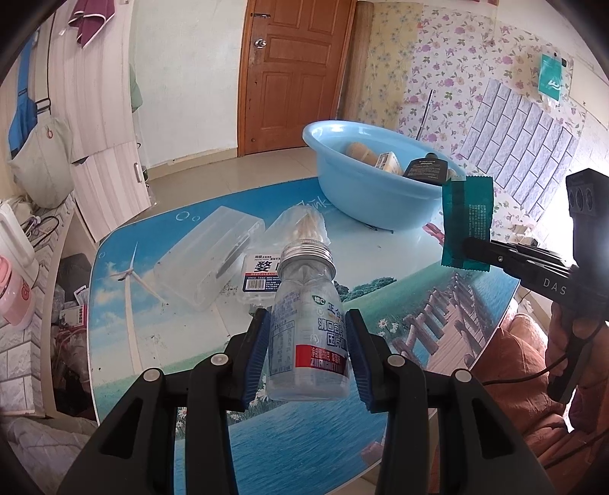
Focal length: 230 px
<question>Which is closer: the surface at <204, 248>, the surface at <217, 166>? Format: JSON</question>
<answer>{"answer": "surface at <204, 248>"}</answer>
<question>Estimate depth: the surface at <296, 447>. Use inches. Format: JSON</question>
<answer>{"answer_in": 4.7}</answer>
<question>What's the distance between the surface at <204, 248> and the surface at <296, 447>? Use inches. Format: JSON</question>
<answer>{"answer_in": 7.1}</answer>
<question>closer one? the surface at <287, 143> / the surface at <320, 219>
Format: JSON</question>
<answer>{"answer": "surface at <320, 219>"}</answer>
